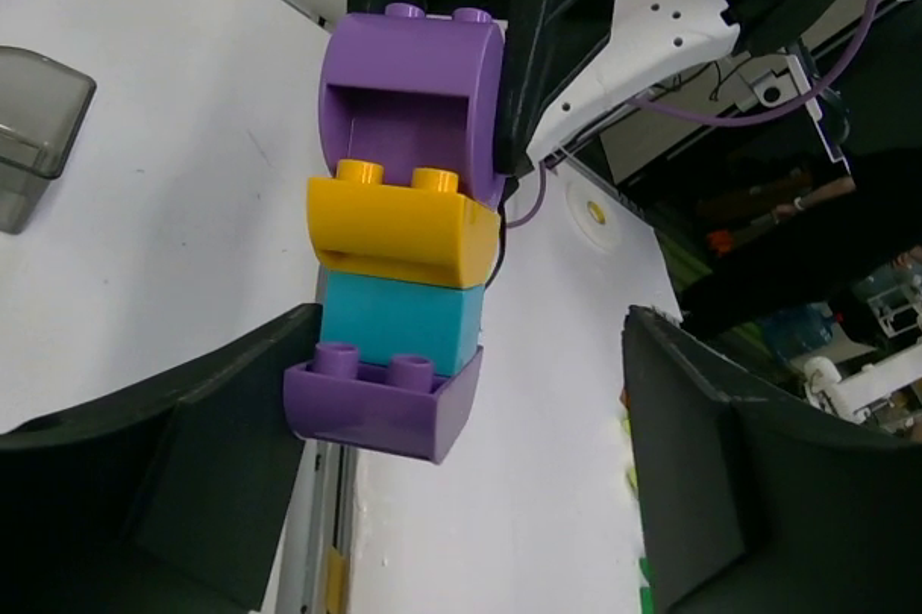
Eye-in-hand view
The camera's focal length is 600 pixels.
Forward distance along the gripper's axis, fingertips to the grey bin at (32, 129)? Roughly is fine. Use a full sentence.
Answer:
The axial distance from the jaws to the grey bin at (32, 129) is 18 centimetres.
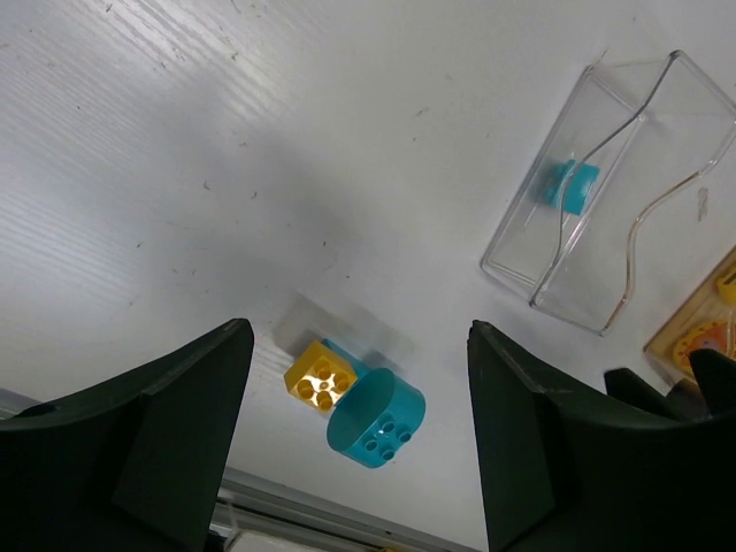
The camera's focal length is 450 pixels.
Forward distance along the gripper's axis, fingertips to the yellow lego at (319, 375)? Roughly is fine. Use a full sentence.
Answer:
The axial distance from the jaws to the yellow lego at (319, 375) is 5 centimetres.
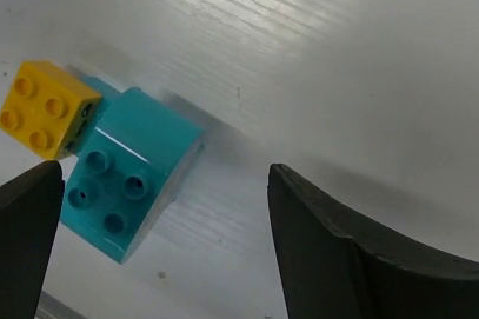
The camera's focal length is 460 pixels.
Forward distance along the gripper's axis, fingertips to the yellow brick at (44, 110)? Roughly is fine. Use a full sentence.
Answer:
The axial distance from the jaws to the yellow brick at (44, 110) is 4 centimetres.
